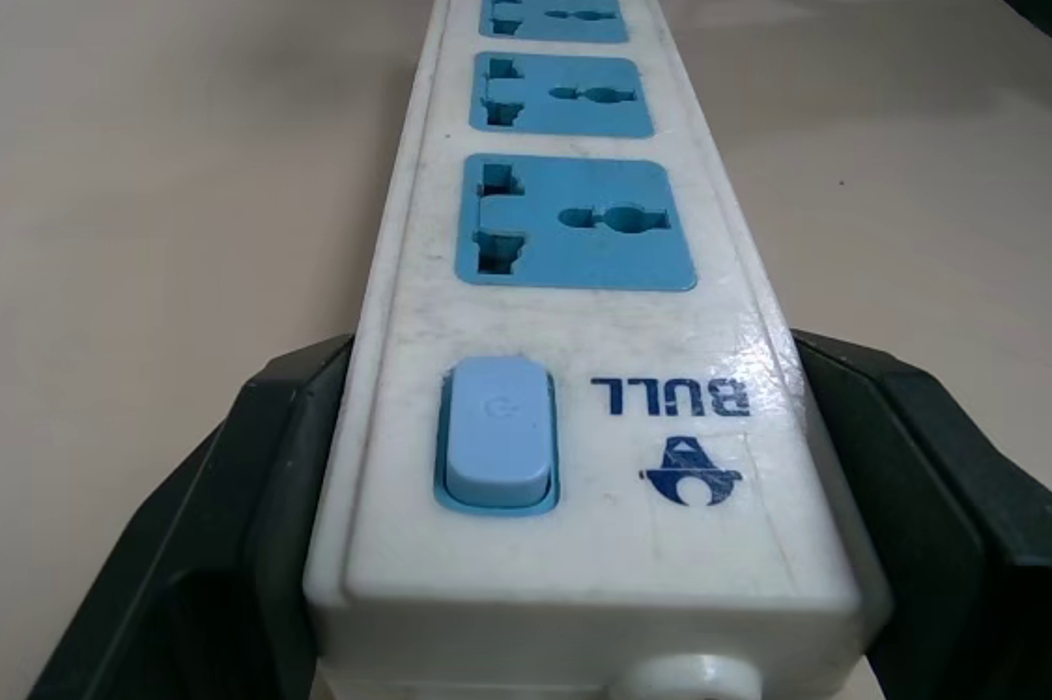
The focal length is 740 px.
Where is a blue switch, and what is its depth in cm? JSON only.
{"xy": [497, 454], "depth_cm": 7.3}
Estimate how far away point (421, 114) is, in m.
0.133
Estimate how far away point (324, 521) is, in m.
0.071
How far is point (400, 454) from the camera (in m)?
0.075
